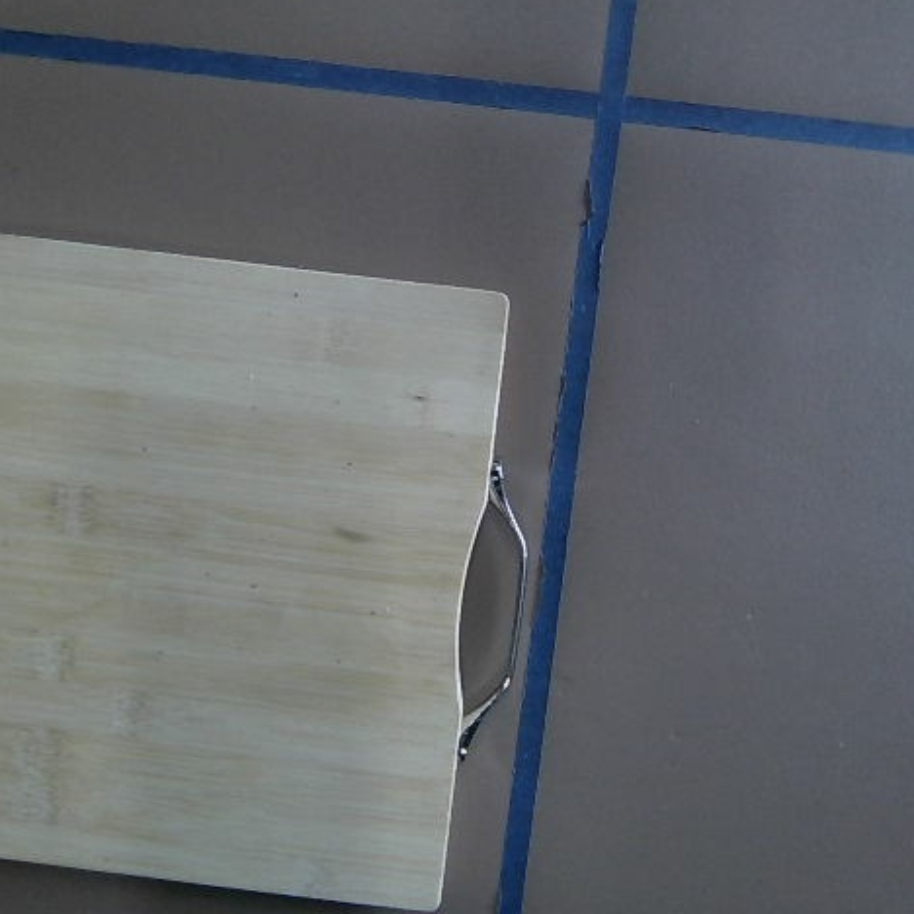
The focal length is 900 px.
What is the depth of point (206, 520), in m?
0.351
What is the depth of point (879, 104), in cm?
35.6
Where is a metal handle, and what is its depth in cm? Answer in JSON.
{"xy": [497, 498], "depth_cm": 35.8}
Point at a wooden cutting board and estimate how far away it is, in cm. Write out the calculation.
Pixel: (163, 498)
Endpoints: (104, 870), (175, 257)
Apparent size = √((175 - 104)² + (870 - 257)²) = 617 px
Physical size ≈ 24.4 cm
Depth = focal length × physical size / apparent size = 900 × 24.4 / 617 = 35.6 cm
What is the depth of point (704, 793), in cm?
36.2
